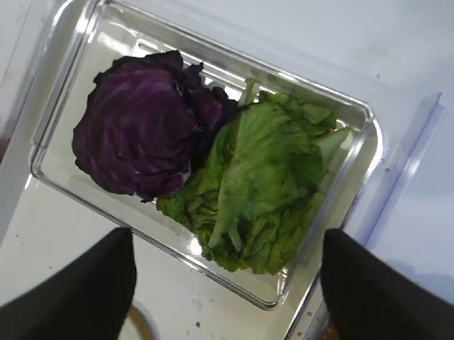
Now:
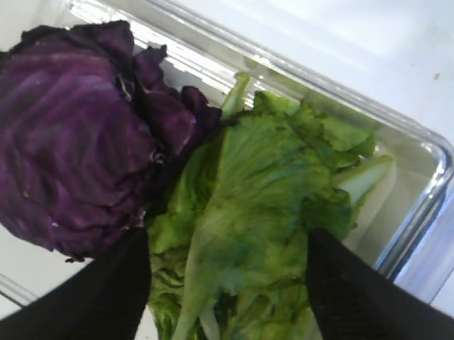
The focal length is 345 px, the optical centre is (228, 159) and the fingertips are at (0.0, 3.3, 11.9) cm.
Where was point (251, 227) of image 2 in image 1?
[259, 174]
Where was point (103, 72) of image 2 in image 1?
[166, 79]
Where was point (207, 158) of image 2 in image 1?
[229, 133]
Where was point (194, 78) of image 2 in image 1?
[219, 84]
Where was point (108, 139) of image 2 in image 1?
[169, 118]
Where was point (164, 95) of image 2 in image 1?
[201, 93]
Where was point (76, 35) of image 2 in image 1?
[147, 60]
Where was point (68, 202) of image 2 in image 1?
[146, 157]
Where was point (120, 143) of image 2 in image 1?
[176, 120]
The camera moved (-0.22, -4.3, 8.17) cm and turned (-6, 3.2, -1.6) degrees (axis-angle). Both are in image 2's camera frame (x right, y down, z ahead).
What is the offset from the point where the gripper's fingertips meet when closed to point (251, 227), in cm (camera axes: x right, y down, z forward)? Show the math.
In image 1: (259, 174)
Lens distortion: small
With the camera's turn undone = (259, 174) rotated by (6, -3.2, 1.6) degrees = (240, 138)
Disparity in y = 138 - 227 = -89 px
Pixels from centre = 138 - 159 = -21 px
Depth = (focal length * move down - pixels from centre * move ahead) / disparity = (345 * (-4.3) - (-21) * 8.17) / (-89) = (-1483.5 - (-171.57)) / (-89) = -1311.93 / (-89) = 14.7 cm
Right of the camera = (x - centre x) * depth / focal length = (251 - 228) * 14.7 / 345 = 1.0 cm
Down from the camera = (y - centre y) * depth / focal length = (227 - 159) * 14.7 / 345 = 2.9 cm
From the fingertips = (right, down, depth) - fingertips = (1.0, 2.9, 14.7) - (0.0, 3.3, 11.9) = (1.0, -0.4, 2.8) cm
Between the fingers? no
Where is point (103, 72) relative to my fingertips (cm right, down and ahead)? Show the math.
In image 1: (166, 79)
Lens distortion: small
With the camera's turn undone = (166, 79) rotated by (6, -3.2, 1.6) degrees = (146, 37)
Disparity in x = 146 - 103 = 43 px
Pixels from centre = 146 - 228 = -82 px
Depth = (focal length * move right - pixels from centre * move ahead) / disparity = (345 * (-0.22) - (-82) * 8.17) / 43 = (-75.9 - (-669.94)) / 43 = 594.04 / 43 = 13.8 cm
Right of the camera = (x - centre x) * depth / focal length = (103 - 228) * 13.8 / 345 = -5.0 cm
Down from the camera = (y - centre y) * depth / focal length = (72 - 159) * 13.8 / 345 = -3.5 cm
From the fingertips = (right, down, depth) - fingertips = (-5.0, -3.5, 13.8) - (0.0, 3.3, 11.9) = (-5.0, -6.8, 1.9) cm
Between the fingers? no
